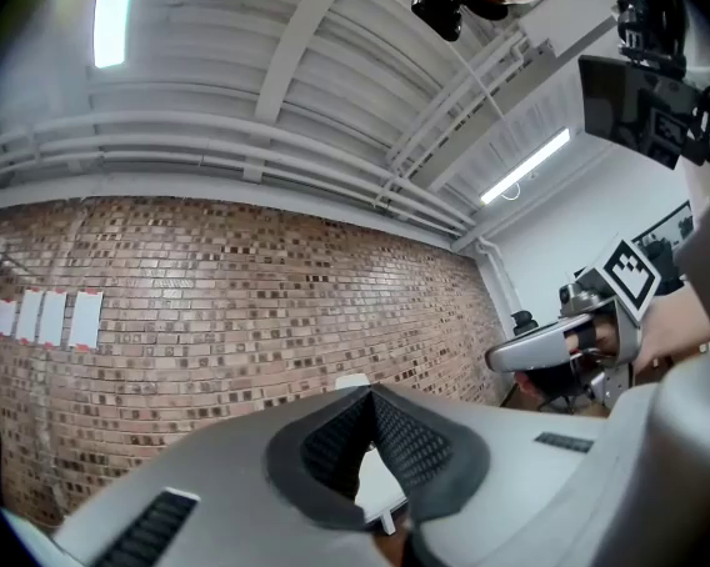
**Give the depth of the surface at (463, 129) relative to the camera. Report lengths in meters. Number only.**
1.33

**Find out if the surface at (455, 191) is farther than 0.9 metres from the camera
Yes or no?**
yes

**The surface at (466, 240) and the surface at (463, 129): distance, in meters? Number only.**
1.46

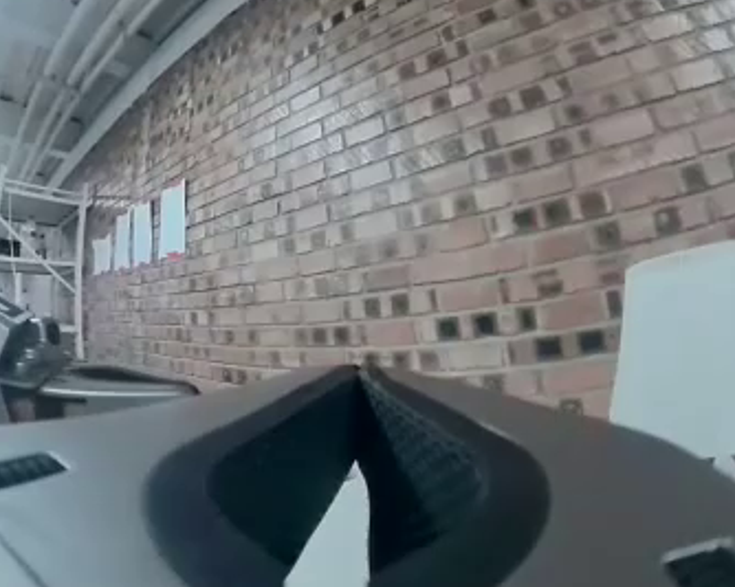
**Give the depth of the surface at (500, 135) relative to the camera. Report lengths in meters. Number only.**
0.57

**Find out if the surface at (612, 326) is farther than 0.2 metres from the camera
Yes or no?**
yes

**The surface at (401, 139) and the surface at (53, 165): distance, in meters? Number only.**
4.10

